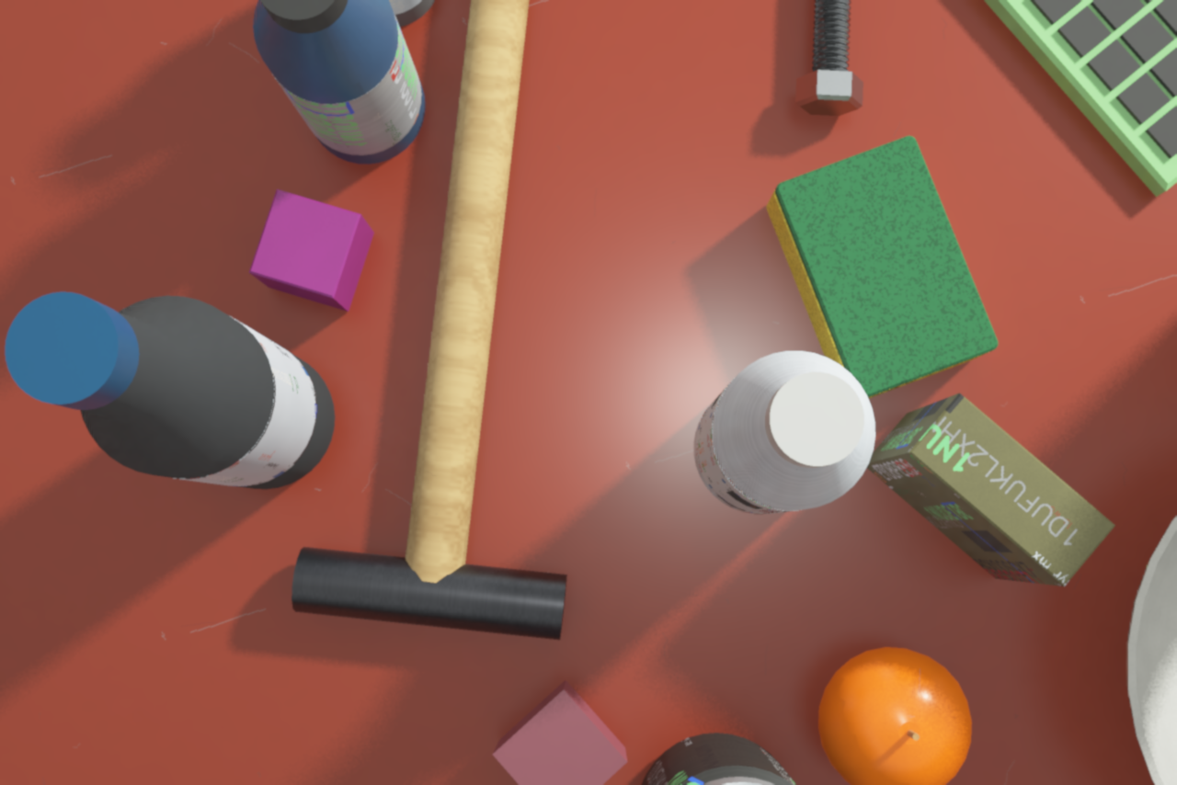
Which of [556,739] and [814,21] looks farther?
[814,21]

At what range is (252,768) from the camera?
58.4 centimetres

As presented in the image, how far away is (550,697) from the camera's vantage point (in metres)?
0.570

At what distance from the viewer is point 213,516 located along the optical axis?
595 mm

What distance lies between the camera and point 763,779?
494mm

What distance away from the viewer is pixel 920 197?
0.572m

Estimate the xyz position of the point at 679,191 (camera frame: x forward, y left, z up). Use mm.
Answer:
(608, -40, 87)

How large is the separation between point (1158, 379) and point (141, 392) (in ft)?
1.389

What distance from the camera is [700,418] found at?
598mm

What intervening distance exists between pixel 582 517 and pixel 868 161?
190 mm

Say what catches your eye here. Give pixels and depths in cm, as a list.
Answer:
- hammer (453, 391): 57.4 cm

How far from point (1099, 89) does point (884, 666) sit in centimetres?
26.4

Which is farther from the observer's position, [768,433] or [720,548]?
[720,548]

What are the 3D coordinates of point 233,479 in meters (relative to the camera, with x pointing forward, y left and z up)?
(0.514, 0.131, -0.032)

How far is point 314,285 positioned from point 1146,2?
1.229 feet

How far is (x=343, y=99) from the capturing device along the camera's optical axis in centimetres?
52.2

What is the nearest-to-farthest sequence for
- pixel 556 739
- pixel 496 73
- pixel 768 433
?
1. pixel 768 433
2. pixel 556 739
3. pixel 496 73

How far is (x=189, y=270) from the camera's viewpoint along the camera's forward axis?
1.986 feet
